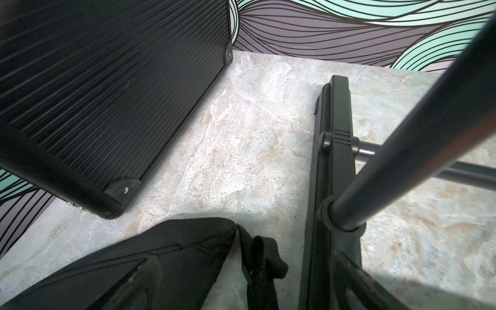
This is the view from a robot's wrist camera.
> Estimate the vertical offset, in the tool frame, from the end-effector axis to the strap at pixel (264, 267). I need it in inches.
Down 1.6 inches.
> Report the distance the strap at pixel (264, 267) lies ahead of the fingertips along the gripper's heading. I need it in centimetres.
2.0 centimetres.
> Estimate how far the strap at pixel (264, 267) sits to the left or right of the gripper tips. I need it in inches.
Right 0.6 inches.
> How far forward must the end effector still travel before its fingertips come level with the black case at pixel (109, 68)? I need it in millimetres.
75 millimetres.
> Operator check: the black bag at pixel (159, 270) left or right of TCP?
Left.
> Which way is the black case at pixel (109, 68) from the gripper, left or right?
Left.
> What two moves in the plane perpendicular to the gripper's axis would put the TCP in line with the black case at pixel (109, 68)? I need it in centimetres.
Left 9.6 centimetres / up 8.6 centimetres.
